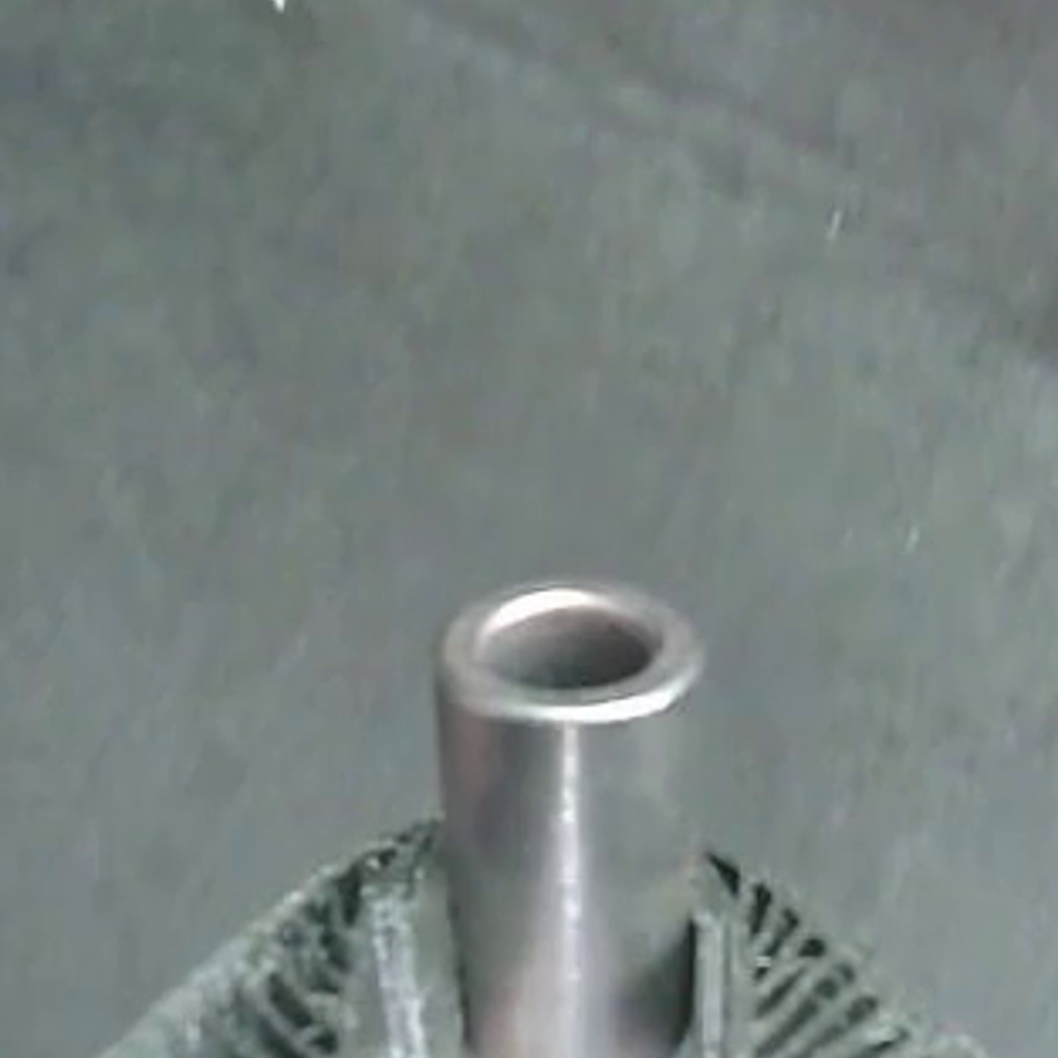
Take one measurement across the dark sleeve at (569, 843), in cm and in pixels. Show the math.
True size: about 1.9 cm
Edge pixels: (443, 837), (693, 849)
Size in the image = sqrt((693 - 443)^2 + (849 - 837)^2) = 250 px
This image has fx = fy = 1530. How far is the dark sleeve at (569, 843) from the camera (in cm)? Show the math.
Depth = focal length * true size / size in the image = 1530 * 1.9 / 250 = 11.6 cm
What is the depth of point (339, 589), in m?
0.219
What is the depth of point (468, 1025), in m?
0.125
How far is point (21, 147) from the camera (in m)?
0.208
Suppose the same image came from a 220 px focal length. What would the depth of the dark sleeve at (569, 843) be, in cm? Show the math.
Depth = focal length * true size / size in the image = 220 * 1.9 / 250 = 1.7 cm
